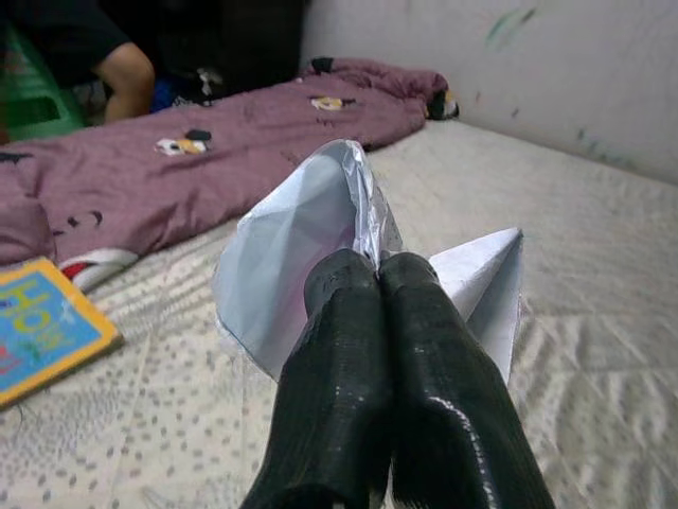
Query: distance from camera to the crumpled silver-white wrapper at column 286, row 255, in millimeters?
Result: Roughly 111 mm.
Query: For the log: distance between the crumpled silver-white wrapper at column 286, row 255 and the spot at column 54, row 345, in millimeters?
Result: Roughly 430 mm.
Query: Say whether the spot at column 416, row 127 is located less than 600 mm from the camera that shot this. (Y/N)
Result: N.
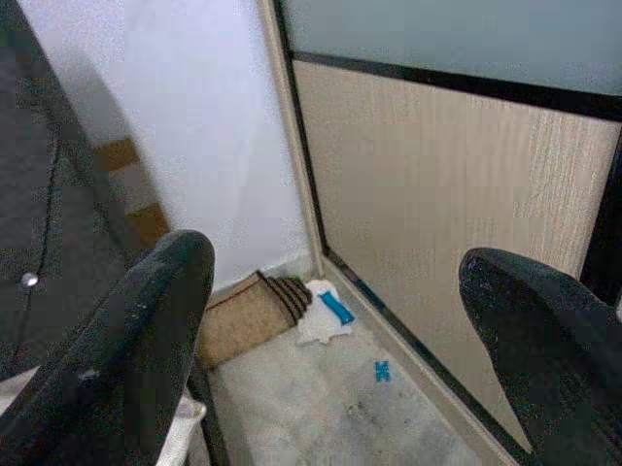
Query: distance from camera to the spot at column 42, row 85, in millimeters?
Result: Roughly 501 mm.
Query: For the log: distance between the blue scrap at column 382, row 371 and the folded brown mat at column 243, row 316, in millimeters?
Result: Roughly 403 mm.
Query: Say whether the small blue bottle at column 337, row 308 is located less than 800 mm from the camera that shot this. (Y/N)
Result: N.
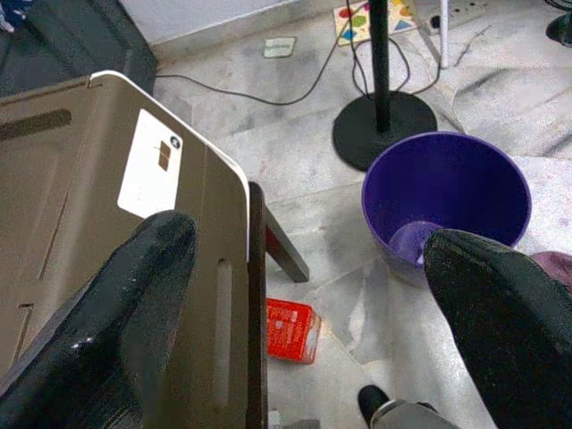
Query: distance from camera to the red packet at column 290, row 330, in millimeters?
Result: Roughly 748 mm.
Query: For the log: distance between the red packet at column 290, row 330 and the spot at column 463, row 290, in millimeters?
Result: Roughly 701 mm.
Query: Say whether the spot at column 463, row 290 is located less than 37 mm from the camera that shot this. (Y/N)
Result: N.
